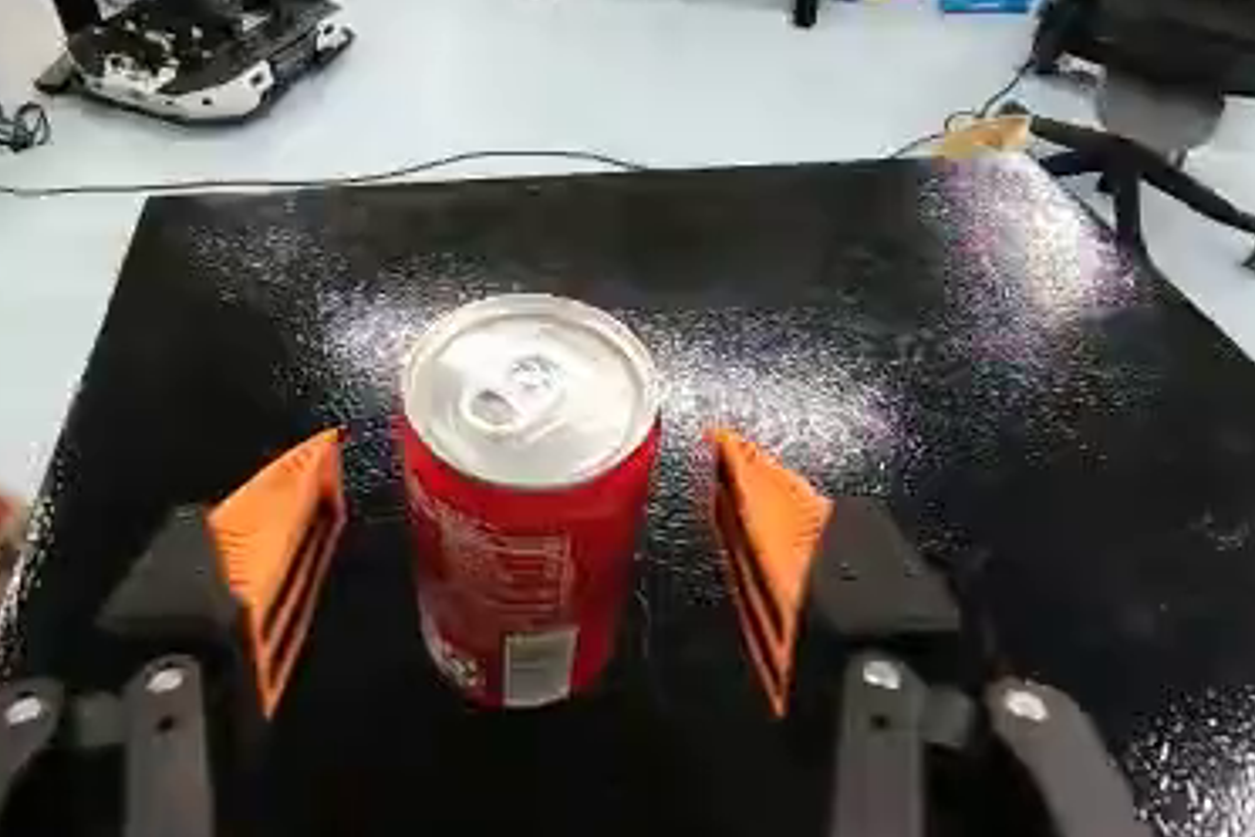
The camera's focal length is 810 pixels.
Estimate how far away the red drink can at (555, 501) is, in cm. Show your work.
Actual span ≈ 4.9 cm
Edge pixels: (409, 501), (642, 501)
Span in the image = 642 − 409 = 233 px
Distance from the camera = focal length × actual span / span in the image = 810 × 4.9 / 233 = 17.0 cm
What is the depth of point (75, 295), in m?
1.517
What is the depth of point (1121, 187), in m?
1.665
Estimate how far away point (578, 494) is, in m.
0.155
